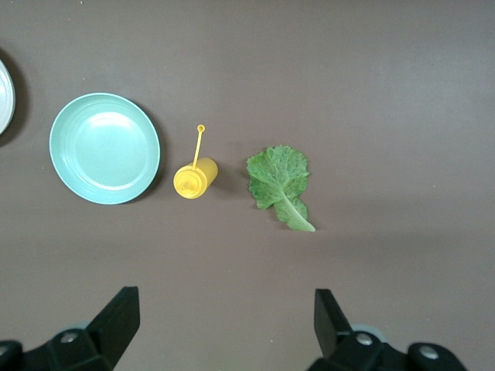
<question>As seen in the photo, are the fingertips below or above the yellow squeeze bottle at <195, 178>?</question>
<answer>The fingertips appear below the yellow squeeze bottle at <195, 178> in the photo.</answer>
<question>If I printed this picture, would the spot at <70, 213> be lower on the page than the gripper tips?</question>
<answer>No.</answer>
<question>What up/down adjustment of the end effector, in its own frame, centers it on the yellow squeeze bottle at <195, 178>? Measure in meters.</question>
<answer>The up/down move of the end effector in its own frame that lines it up with the yellow squeeze bottle at <195, 178> is 0.043 m up.</answer>
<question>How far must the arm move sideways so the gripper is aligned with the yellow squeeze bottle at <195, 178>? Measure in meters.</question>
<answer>0.061 m left.</answer>
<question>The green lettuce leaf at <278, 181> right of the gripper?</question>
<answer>yes</answer>
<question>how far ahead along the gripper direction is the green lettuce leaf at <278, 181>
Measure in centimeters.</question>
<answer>The green lettuce leaf at <278, 181> is 38.3 cm ahead.</answer>
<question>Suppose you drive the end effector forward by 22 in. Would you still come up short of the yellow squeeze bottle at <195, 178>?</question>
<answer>no</answer>
